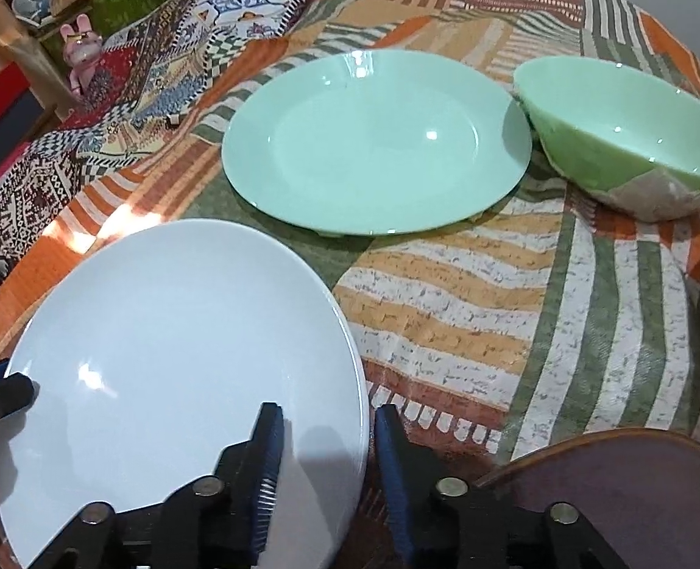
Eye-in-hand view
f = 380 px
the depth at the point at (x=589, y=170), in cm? I'd say 14.3 centimeters.
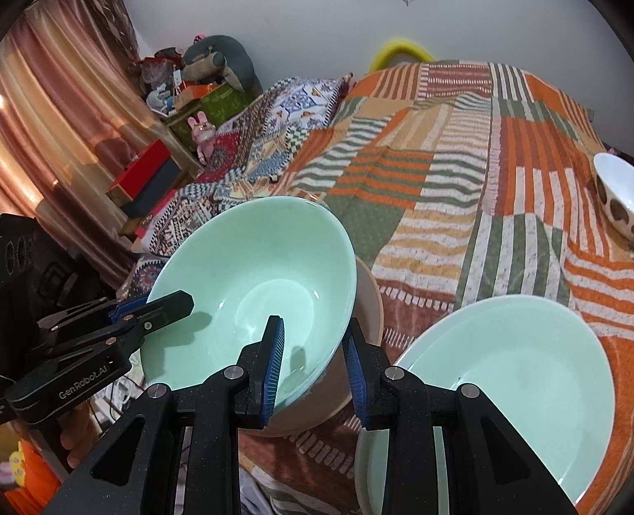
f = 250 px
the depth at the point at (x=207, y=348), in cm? I'd say 15.6 centimeters.
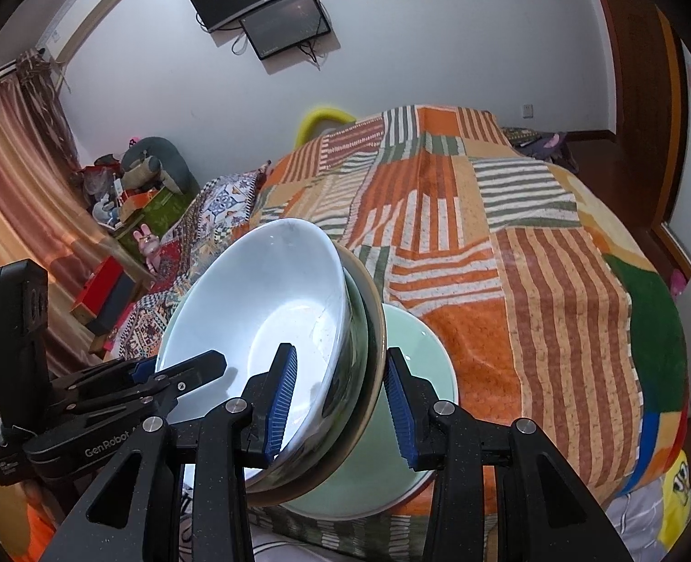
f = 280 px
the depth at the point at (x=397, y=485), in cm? I'd say 15.0 centimeters.
